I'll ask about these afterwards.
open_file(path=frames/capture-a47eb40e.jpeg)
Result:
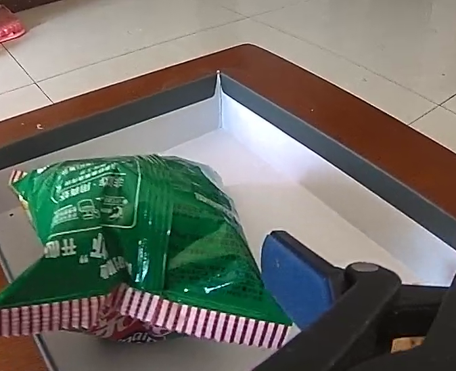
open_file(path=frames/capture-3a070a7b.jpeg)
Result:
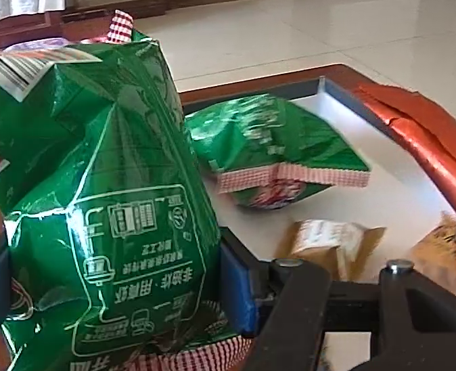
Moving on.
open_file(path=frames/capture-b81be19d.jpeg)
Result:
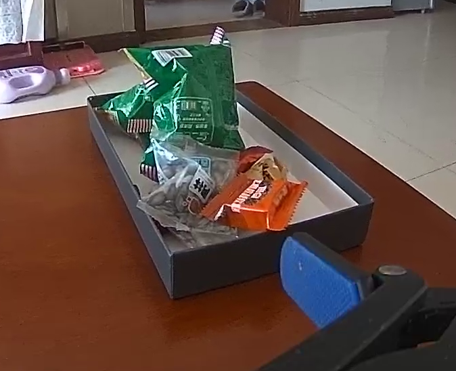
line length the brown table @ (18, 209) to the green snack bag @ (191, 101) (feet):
0.6
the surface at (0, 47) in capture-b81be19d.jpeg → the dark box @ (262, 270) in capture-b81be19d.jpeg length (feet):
6.0
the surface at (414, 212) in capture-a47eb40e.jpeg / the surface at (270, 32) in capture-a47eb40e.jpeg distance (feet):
5.1
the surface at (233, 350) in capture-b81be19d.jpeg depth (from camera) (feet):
1.0
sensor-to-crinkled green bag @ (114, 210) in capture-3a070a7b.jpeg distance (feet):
0.4
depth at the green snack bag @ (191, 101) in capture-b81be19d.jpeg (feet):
1.4
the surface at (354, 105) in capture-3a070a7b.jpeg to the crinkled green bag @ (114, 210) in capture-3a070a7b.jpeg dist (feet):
1.1
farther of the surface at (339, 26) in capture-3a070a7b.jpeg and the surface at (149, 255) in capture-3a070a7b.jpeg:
surface at (339, 26) in capture-3a070a7b.jpeg
